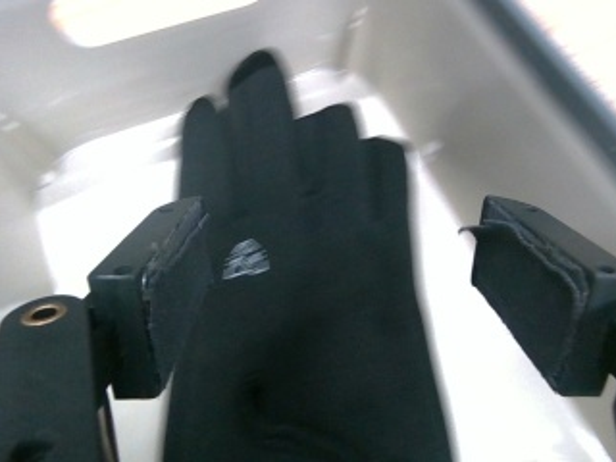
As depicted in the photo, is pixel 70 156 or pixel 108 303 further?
pixel 70 156

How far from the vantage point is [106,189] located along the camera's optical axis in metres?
0.225

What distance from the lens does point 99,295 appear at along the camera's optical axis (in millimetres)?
72

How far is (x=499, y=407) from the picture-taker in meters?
0.189

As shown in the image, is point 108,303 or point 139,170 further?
point 139,170

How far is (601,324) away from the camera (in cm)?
7.2

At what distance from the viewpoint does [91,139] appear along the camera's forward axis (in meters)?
0.235

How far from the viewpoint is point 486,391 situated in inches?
7.51

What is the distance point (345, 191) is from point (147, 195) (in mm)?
106

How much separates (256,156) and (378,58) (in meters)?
0.094

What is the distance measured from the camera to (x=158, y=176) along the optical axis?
229mm

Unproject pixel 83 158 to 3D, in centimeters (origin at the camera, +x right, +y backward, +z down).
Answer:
(-12.3, -23.0, -4.0)

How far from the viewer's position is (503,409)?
18.8 cm

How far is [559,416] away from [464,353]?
49 millimetres

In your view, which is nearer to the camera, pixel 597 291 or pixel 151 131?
pixel 597 291

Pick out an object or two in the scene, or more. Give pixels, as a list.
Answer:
- black glove (308, 289)

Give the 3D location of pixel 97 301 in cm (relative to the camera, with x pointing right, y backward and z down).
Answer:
(-3.6, -7.2, 1.2)

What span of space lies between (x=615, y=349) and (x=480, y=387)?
135 millimetres
